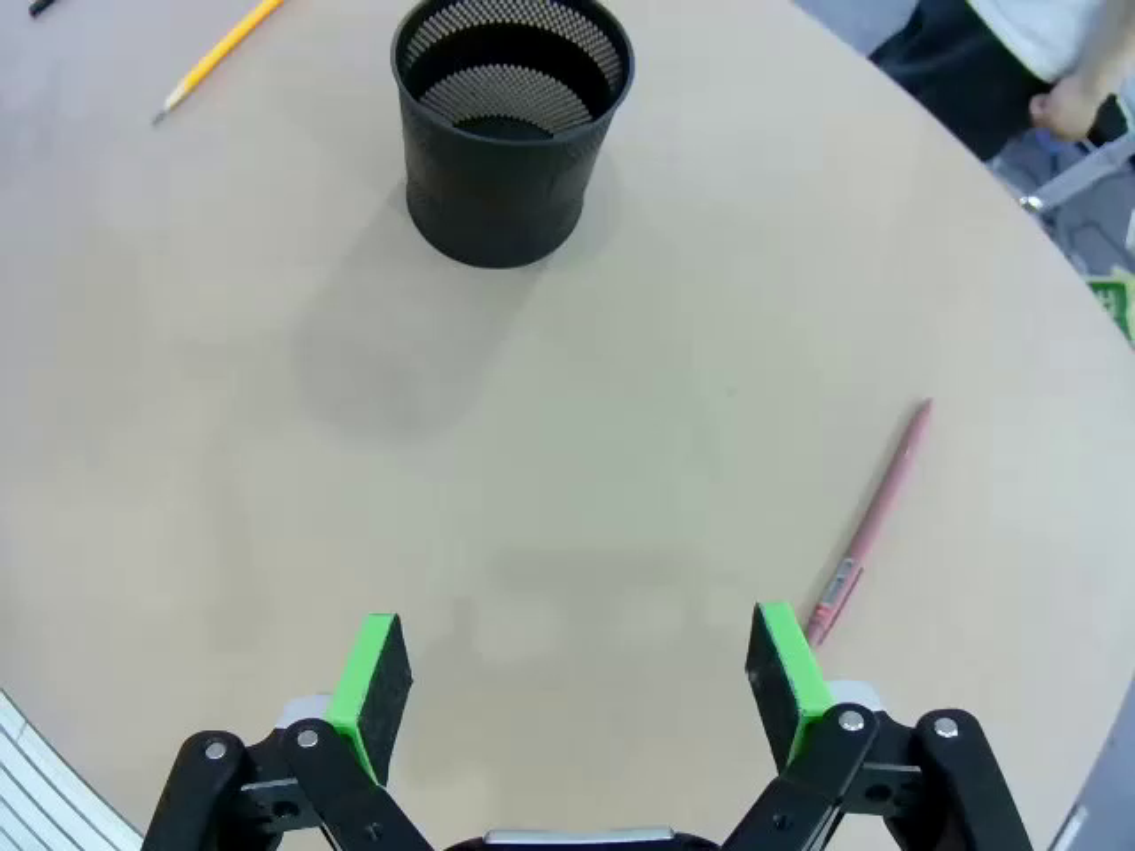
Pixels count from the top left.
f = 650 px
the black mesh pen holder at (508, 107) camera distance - 27.3 cm
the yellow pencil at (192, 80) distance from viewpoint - 26.5 cm
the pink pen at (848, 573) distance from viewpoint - 27.8 cm
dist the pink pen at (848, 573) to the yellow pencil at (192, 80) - 41.9 cm
